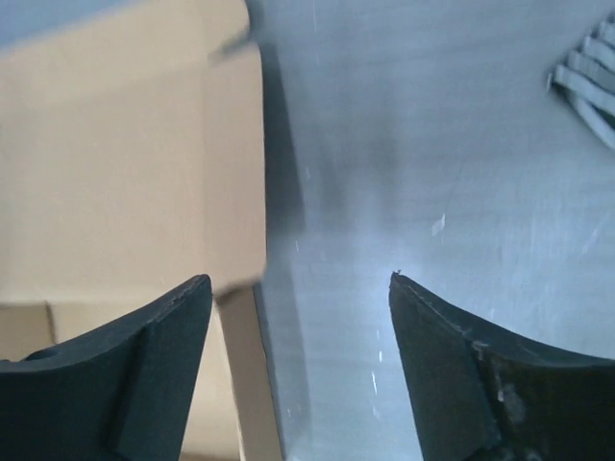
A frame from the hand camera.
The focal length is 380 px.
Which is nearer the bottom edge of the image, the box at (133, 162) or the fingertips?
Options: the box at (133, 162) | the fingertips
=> the fingertips
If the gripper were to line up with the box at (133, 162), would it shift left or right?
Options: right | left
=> left
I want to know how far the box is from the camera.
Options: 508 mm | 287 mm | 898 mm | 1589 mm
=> 287 mm
